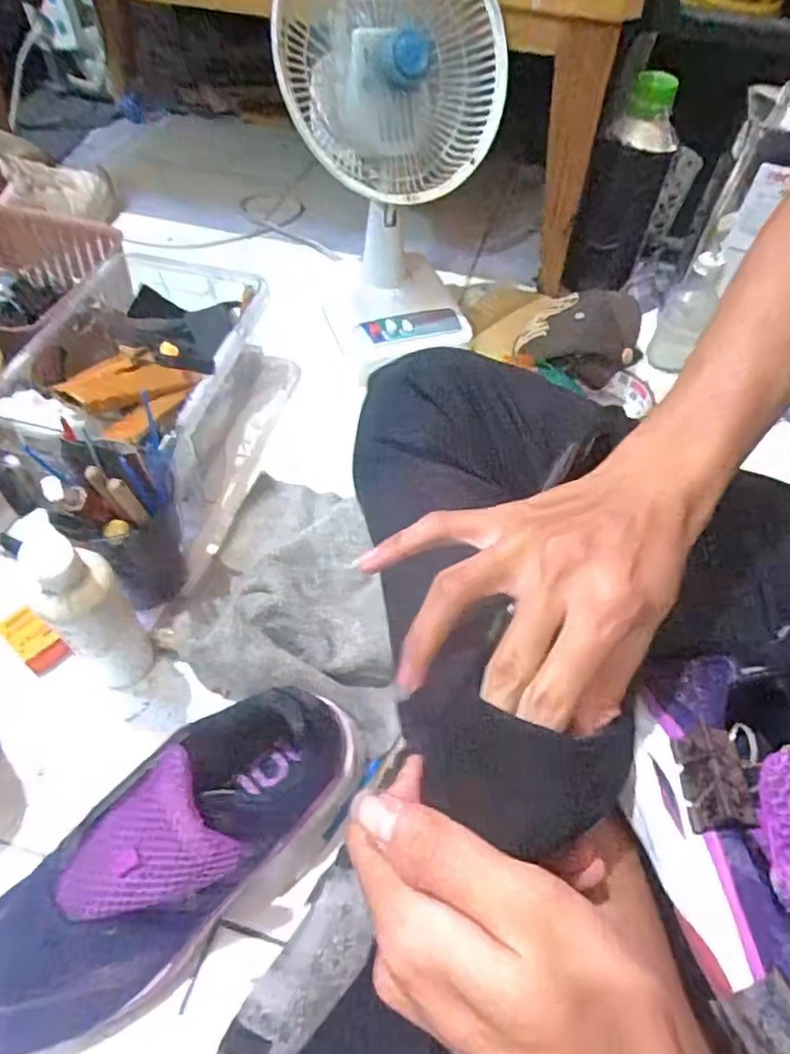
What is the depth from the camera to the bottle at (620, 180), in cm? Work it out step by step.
Edge pixels: (662, 71), (579, 291)
True size parallel to the image plane ~ 27.0 cm
Size in pixels = sqrt((662 - 579)**2 + (291 - 71)**2) = 235 px
Focal length ~ 650 px
Depth = focal length * true size / size in pixels = 650 * 27.0 / 235 = 74.7 cm
